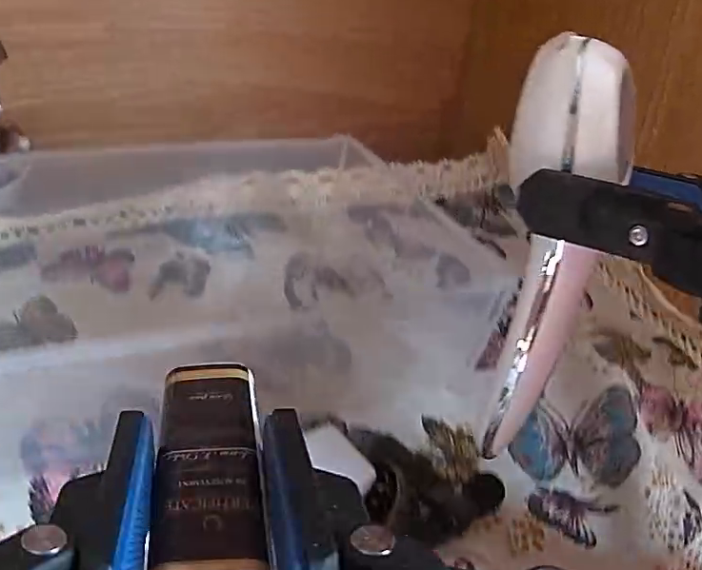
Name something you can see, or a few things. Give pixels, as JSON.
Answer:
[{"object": "clear box", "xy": [173, 257]}]

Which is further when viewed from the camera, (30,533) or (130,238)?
(130,238)

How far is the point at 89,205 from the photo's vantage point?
334 mm

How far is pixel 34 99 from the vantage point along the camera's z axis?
0.358 metres

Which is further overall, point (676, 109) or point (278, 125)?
point (278, 125)

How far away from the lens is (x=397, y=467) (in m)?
0.263

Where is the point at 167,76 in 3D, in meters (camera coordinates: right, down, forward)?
(-0.134, -0.160, 0.408)

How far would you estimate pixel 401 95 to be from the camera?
54.2 cm

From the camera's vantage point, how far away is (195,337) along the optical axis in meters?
0.193

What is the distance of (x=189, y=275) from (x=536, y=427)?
22.0 cm

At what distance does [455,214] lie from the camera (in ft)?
1.600

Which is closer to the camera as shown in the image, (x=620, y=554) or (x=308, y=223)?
(x=620, y=554)

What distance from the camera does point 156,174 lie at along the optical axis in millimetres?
337

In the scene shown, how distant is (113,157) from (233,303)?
0.349ft

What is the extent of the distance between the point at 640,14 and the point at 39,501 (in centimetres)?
49.3

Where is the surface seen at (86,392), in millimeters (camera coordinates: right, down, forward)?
(-90, 38, 184)

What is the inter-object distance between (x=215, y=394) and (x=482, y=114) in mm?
486

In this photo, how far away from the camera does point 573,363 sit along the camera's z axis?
0.357m
